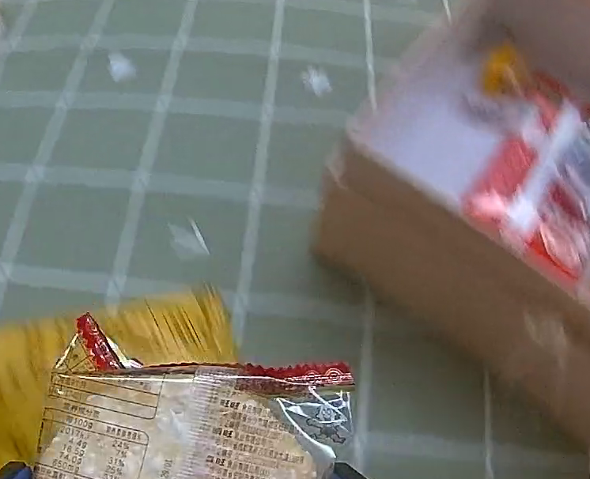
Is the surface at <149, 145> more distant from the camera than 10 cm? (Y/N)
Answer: Y
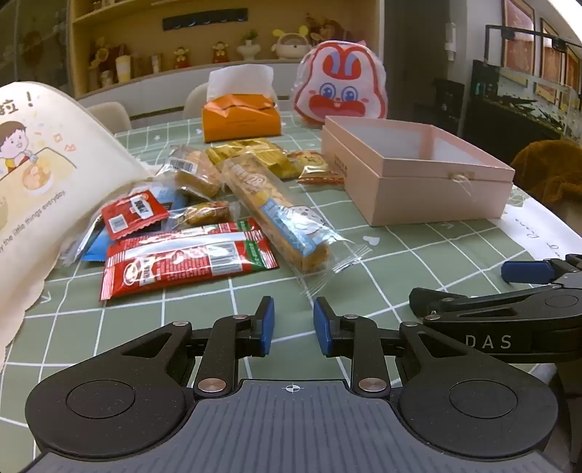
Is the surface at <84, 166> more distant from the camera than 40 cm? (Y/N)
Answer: N
